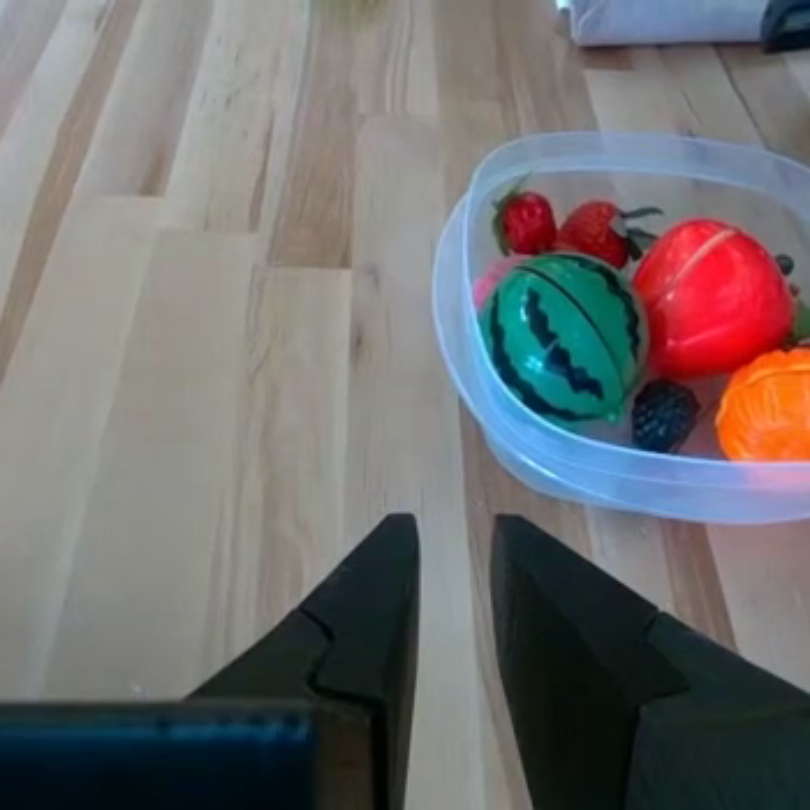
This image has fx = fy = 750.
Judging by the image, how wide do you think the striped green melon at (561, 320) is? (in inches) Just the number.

2.1

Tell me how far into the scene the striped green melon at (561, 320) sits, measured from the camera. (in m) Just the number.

0.235

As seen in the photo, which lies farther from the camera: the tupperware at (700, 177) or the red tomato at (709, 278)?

tupperware

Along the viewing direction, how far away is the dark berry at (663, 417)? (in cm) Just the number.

26.4

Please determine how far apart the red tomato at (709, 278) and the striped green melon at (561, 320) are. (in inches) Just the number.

2.4

